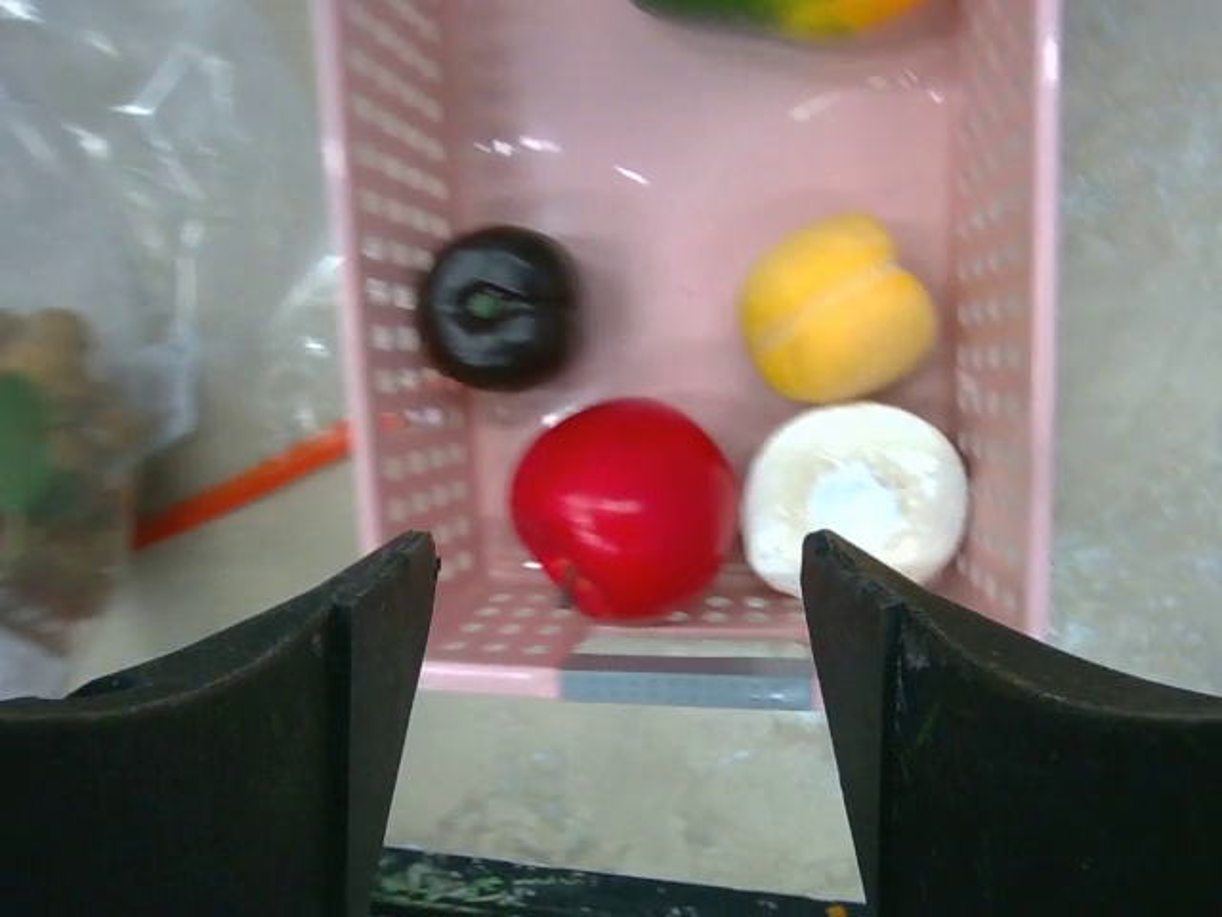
The depth of the yellow lemon at (x=837, y=323) is 23.6 centimeters.
Width-wise, the yellow lemon at (x=837, y=323) comes in at 5.5 centimeters.
The depth of the pink basket is 28.8 centimeters.
